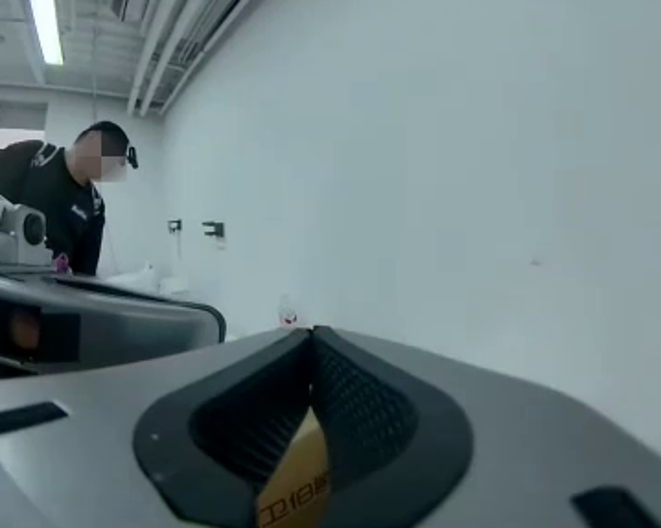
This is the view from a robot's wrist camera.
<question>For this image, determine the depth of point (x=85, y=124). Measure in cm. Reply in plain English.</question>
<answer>Judging by eye, point (x=85, y=124) is 242.2 centimetres from the camera.</answer>
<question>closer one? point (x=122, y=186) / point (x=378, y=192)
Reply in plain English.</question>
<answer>Of point (x=122, y=186) and point (x=378, y=192), the camera is closer to point (x=378, y=192).</answer>
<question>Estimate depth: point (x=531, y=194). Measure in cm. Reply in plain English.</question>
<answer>The z-distance from the camera to point (x=531, y=194) is 53.7 centimetres.</answer>
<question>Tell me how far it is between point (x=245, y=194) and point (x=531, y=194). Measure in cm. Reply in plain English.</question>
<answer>The Euclidean distance from point (x=245, y=194) to point (x=531, y=194) measures 133.3 centimetres.</answer>
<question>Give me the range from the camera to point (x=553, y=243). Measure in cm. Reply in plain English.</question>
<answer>The camera is separated from point (x=553, y=243) by 52.5 centimetres.</answer>
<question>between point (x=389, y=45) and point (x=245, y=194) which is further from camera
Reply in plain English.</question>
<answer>Between point (x=389, y=45) and point (x=245, y=194), the greater distance from the camera belongs to point (x=245, y=194).</answer>
